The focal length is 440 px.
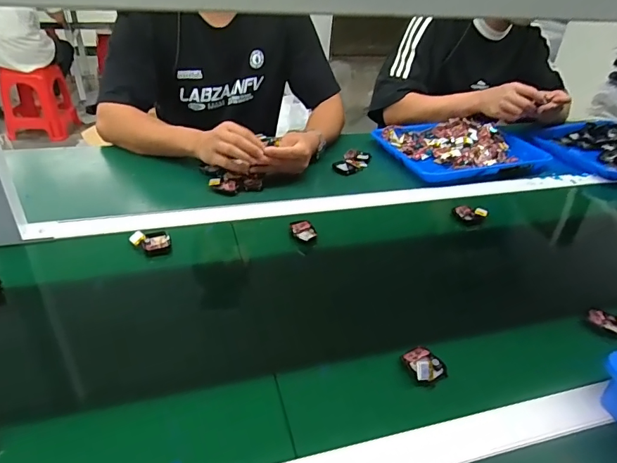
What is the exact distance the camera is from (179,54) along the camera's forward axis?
0.954m

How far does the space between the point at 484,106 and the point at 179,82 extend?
2.273ft

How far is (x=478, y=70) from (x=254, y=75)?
2.028ft

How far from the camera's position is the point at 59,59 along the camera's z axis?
8.106ft

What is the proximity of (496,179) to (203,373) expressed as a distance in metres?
0.719

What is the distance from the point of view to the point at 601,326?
0.563 metres

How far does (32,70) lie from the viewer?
2.394 m

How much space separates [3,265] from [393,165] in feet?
2.265

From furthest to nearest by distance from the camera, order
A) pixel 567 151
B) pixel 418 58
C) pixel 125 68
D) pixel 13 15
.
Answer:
1. pixel 13 15
2. pixel 418 58
3. pixel 567 151
4. pixel 125 68

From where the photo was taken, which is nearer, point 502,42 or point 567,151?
point 567,151

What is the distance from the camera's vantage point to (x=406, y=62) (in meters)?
1.130

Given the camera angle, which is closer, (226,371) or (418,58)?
(226,371)

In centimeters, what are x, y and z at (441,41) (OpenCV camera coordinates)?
(33.6, -47.9, 112.4)

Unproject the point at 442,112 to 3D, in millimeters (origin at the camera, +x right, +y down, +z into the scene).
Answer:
(327, -288, 1080)

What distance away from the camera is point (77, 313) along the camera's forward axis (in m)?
0.756

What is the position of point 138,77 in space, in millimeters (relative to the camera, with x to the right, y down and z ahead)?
(-349, -316, 903)

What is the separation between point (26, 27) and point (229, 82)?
1896 mm

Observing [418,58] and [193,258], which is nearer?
[193,258]

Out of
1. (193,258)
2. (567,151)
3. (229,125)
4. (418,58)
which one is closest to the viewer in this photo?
(193,258)

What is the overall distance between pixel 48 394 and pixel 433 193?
0.762m

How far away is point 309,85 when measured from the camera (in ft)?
3.486

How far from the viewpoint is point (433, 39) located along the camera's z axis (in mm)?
1117

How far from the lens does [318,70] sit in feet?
3.449
